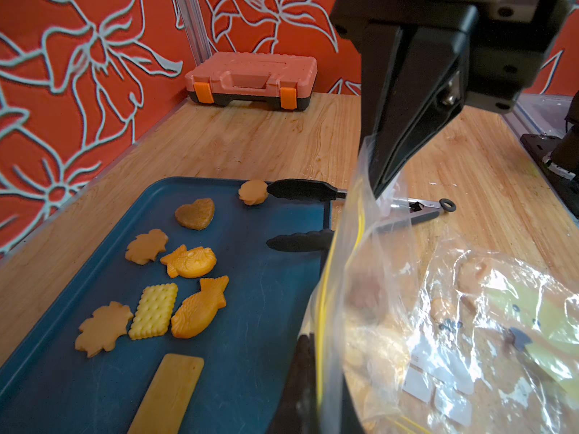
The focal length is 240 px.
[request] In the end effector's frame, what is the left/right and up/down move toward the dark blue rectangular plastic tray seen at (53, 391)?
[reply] You'd move 22.0 centimetres to the left and 12.8 centimetres down.
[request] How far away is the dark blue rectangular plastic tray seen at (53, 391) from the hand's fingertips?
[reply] 26.0 centimetres in a straight line.
